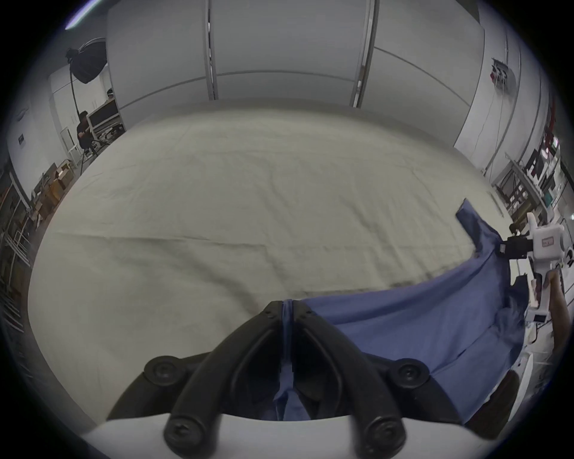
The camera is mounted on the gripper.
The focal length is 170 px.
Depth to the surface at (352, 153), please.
About 33.3 cm from the camera.

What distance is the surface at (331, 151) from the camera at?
Maybe 33.0 cm.

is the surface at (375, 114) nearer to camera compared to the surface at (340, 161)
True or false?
False.

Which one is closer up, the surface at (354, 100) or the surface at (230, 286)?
I'd say the surface at (230, 286).

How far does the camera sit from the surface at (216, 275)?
The depth is 17.0 cm.

